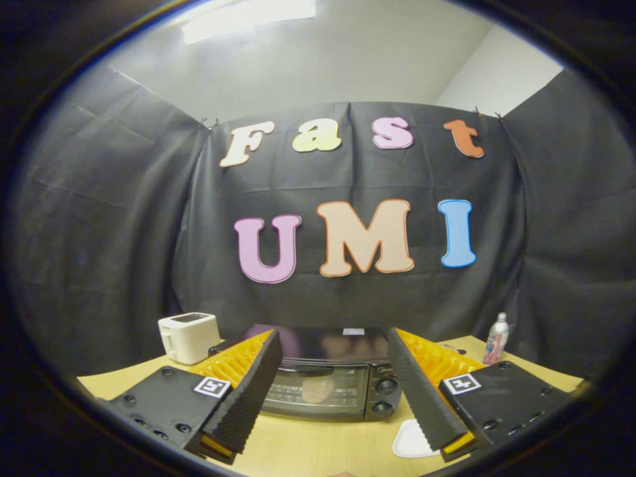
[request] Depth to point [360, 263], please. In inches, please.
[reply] The camera is 31.1 inches from point [360, 263].
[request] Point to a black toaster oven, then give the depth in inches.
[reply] [334, 380], 10.9 inches
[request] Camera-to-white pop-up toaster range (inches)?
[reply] About 19.7 inches.
